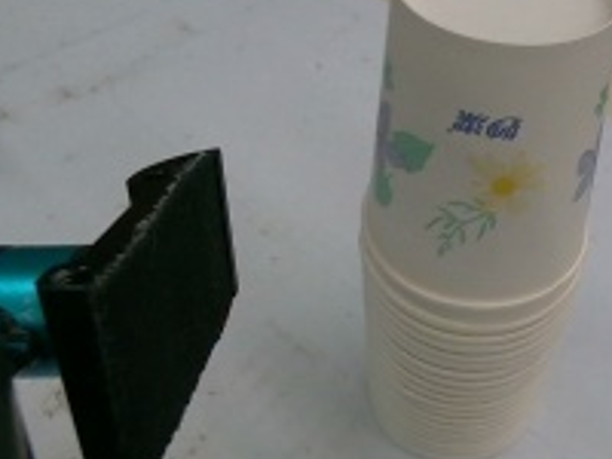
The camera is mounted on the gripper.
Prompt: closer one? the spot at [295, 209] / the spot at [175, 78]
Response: The spot at [295, 209] is nearer the lens.

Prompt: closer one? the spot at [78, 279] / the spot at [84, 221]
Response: The spot at [78, 279] is nearer the lens.

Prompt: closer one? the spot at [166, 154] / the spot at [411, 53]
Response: The spot at [411, 53] is nearer the lens.

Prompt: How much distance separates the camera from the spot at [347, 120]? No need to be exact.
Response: It's roughly 411 millimetres from the lens.

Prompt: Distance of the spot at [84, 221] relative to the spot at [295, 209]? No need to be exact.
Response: It's about 110 millimetres.

